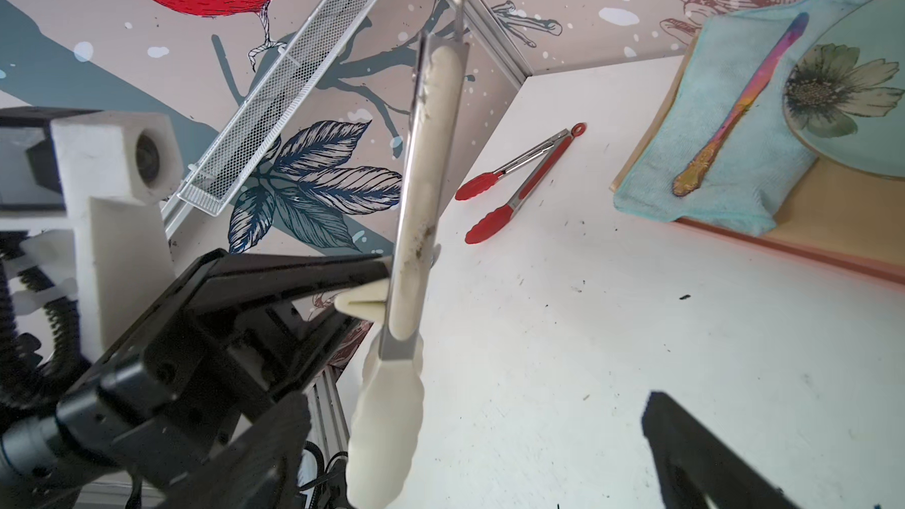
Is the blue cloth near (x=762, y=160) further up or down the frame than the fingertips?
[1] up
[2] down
[1]
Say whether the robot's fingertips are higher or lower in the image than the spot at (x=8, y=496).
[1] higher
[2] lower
[1]
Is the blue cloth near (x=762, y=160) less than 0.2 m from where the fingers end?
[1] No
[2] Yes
[1]
